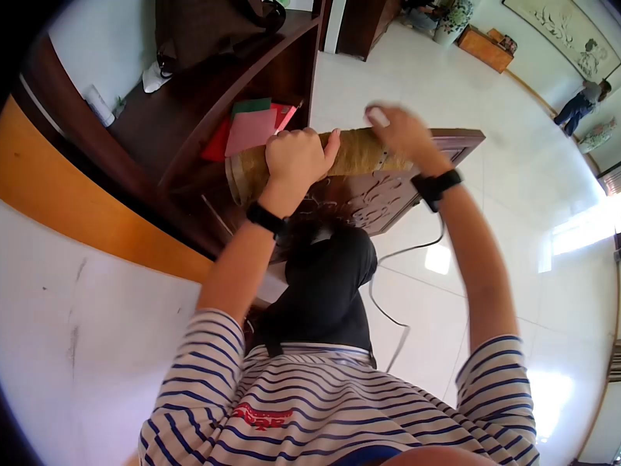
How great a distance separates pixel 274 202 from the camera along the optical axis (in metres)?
0.32

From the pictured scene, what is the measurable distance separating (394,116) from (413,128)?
3.4 centimetres

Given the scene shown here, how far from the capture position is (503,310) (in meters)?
0.21

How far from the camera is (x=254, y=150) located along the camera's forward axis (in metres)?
0.34

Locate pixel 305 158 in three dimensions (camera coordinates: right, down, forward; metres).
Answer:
(-0.008, -0.102, 0.316)

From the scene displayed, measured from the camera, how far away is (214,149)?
2.325 feet

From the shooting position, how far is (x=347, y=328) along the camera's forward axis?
506 millimetres

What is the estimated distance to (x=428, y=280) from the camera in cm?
98.3

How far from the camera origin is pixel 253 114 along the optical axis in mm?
792

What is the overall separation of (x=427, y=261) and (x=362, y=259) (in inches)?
22.42

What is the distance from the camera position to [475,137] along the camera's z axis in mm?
420

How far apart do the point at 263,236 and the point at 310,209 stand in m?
0.27

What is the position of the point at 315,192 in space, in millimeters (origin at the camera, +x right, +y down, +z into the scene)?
(10, -86, 500)

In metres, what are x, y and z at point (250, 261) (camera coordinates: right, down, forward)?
(-0.080, 0.036, 0.309)

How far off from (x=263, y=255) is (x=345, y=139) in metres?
0.21

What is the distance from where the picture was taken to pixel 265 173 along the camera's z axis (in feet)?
1.15
